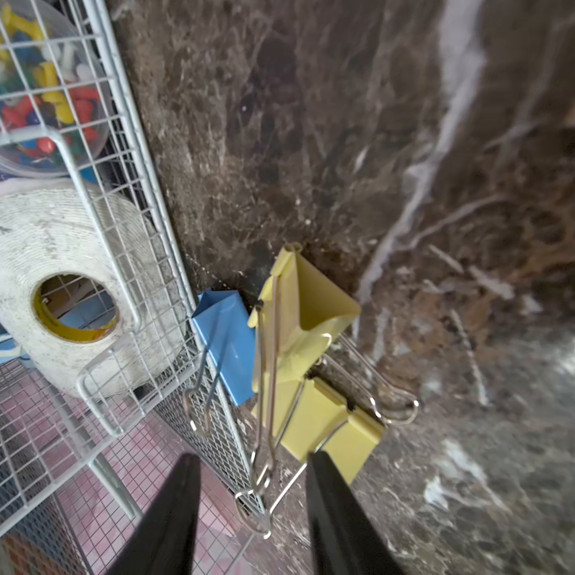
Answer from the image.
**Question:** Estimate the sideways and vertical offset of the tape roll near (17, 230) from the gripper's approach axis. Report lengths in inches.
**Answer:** 4.1 inches to the left, 1.8 inches up

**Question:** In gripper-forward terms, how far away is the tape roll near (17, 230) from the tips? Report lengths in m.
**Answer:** ~0.076 metres

